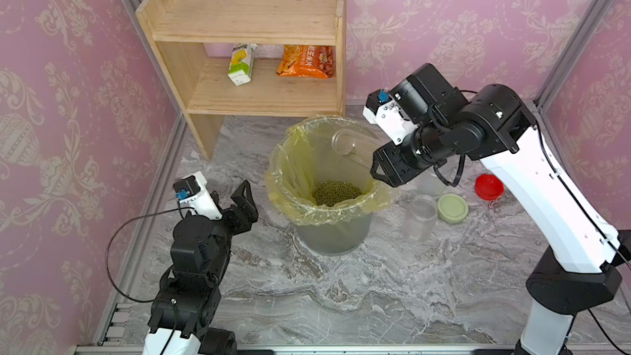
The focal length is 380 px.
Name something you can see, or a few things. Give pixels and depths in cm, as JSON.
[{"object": "orange snack bag", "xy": [297, 60], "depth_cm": 97.0}, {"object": "wooden two-tier shelf", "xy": [176, 15], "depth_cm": 80.3}, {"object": "green mung beans pile", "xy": [329, 193], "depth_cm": 97.5}, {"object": "green white juice carton", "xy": [240, 70], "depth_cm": 94.3}]
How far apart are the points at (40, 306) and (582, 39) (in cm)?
139.8
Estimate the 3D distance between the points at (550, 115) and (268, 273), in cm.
100.8
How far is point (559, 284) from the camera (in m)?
0.463
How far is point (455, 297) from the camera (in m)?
0.846
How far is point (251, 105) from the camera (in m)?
0.930
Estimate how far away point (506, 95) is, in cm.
44.2
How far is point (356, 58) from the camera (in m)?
1.131
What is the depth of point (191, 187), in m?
0.630
